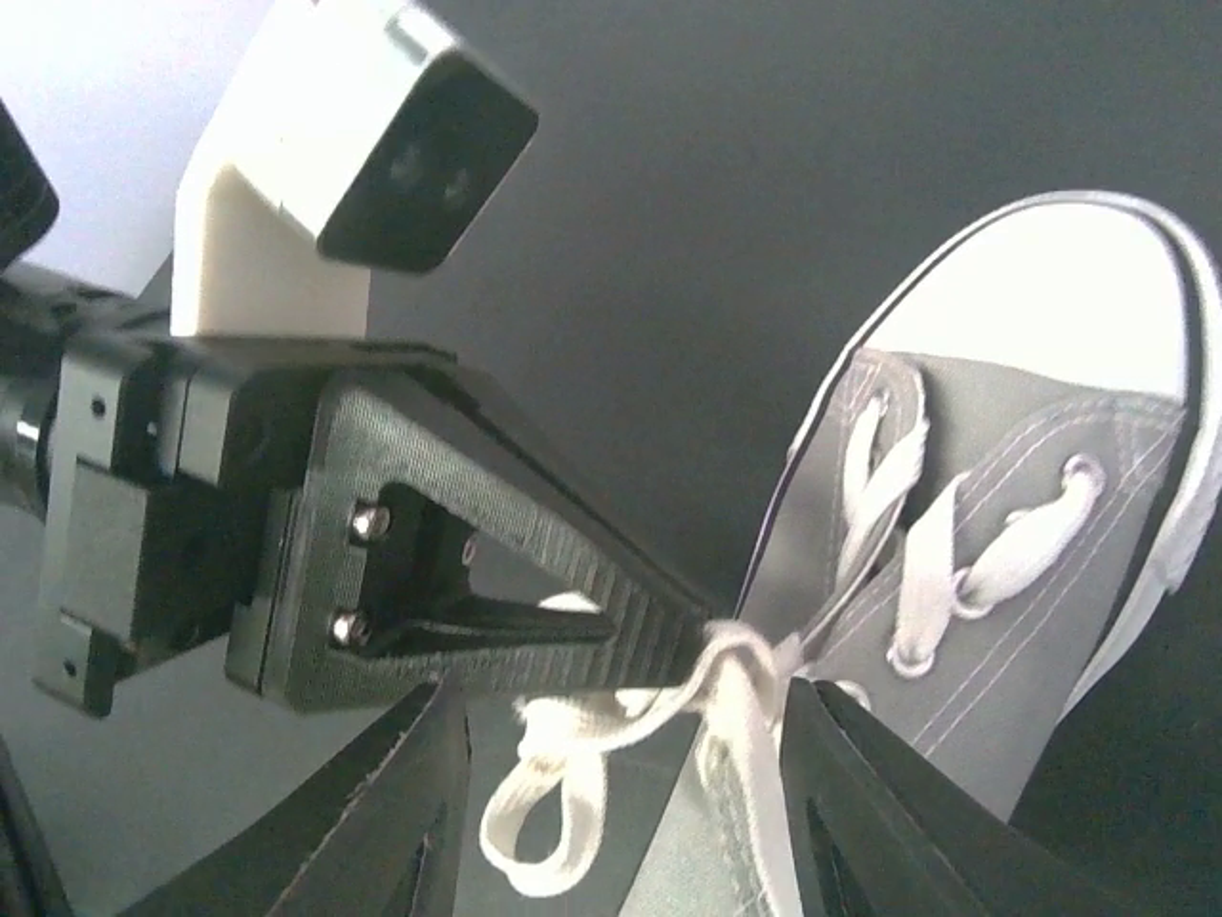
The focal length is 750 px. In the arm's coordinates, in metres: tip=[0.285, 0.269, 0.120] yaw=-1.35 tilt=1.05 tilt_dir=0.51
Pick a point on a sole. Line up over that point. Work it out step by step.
Sole: at (1177, 530)
Going straight down, the gripper lands at: (742, 767)
Gap right in the image ≈ 0.081 m
Gap up in the image ≈ 0.043 m
Image right, in the arm's axes = (cos(yaw), sin(yaw)) = (cos(-1.35), sin(-1.35)) = (0.219, -0.976)
Image up, in the arm's axes = (-sin(yaw), cos(yaw)) = (0.976, 0.219)
Move = gap right × image right + gap up × image up = 0.081 × (0.219, -0.976) + 0.043 × (0.976, 0.219) = (0.060, -0.070) m
New position = tip + move = (0.285, 0.269) + (0.060, -0.070) = (0.345, 0.199) m
Length of the move = √(0.060² + (-0.070)²) = 0.092 m
Lined up to begin with (within 0.02 m)? 0.092 ≥ 0.02, so no
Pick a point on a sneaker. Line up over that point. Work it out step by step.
Sneaker: at (995, 501)
Going straight down, the gripper lands at: (742, 767)
Gap right in the image ≈ 0.051 m
Gap up in the image ≈ 0.047 m
Image right, in the arm's axes = (cos(yaw), sin(yaw)) = (cos(-1.35), sin(-1.35)) = (0.219, -0.976)
Image up, in the arm's axes = (-sin(yaw), cos(yaw)) = (0.976, 0.219)
Move = gap right × image right + gap up × image up = 0.051 × (0.219, -0.976) + 0.047 × (0.976, 0.219) = (0.057, -0.039) m
New position = tip + move = (0.285, 0.269) + (0.057, -0.039) = (0.342, 0.230) m
Length of the move = √(0.057² + (-0.039)²) = 0.069 m
Lined up to begin with (within 0.02 m)? 0.069 ≥ 0.02, so no
